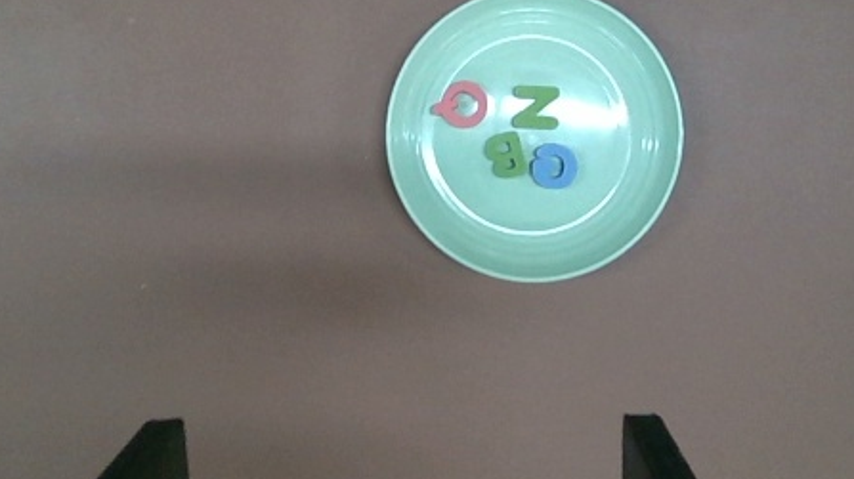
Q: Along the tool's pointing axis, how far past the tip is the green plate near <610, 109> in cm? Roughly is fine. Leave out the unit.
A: 35
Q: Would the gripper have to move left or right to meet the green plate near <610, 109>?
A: right
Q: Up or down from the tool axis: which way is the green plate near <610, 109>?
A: up
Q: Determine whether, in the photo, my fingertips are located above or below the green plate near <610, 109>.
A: below
